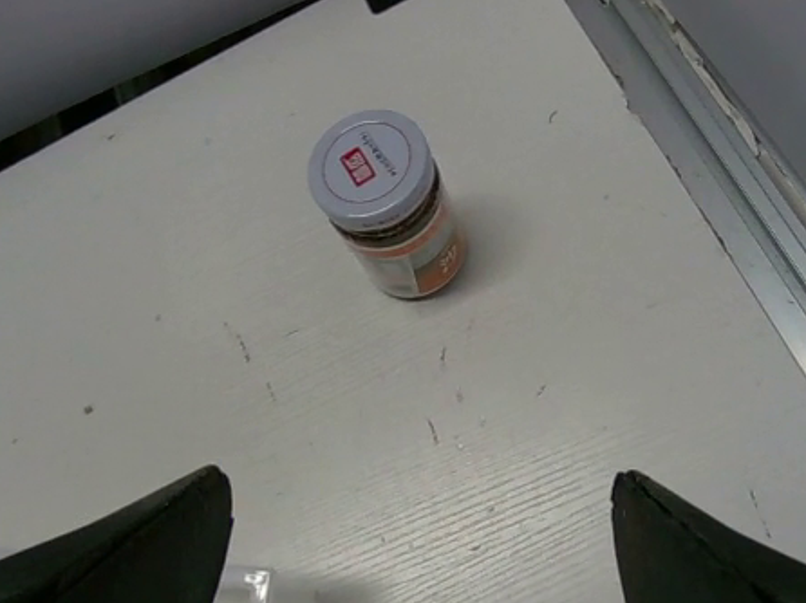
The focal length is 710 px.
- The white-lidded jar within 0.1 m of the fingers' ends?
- nope
